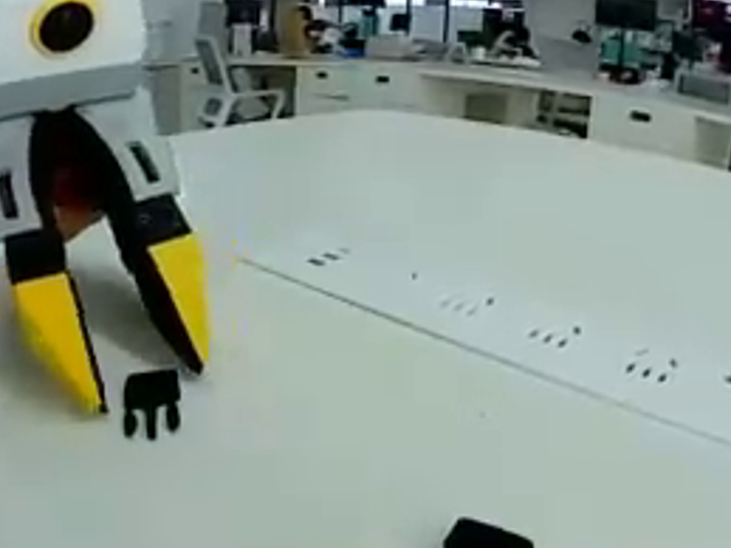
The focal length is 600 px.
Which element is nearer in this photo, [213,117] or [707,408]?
[707,408]

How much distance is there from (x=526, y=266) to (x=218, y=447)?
19.4 cm

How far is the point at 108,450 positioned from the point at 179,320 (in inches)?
2.13

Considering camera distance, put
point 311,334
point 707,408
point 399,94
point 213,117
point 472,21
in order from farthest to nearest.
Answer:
point 472,21
point 213,117
point 399,94
point 311,334
point 707,408

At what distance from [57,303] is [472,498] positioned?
0.479 ft

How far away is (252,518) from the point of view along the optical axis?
0.466 feet

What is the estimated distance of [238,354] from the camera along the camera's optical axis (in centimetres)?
21.9

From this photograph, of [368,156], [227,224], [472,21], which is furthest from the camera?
[472,21]

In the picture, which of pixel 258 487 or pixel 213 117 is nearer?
pixel 258 487

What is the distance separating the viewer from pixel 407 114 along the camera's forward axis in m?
0.877

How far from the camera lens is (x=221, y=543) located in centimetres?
13.3

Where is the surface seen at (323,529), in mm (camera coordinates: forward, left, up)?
(139, 12, -63)

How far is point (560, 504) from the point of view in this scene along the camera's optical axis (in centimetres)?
14.3

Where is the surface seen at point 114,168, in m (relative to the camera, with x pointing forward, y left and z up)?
(0.226, 0.104, 0.044)

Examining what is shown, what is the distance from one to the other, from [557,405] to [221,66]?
10.862 feet

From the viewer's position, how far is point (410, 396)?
0.634 ft

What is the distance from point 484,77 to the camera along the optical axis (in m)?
2.474

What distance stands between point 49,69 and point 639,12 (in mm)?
5227

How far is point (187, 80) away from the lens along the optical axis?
353.3cm

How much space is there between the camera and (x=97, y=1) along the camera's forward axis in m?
0.200

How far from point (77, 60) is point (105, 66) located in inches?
0.55

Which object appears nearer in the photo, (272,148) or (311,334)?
(311,334)

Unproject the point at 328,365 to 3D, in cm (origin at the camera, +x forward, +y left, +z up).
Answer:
(21.2, 1.3, -3.3)
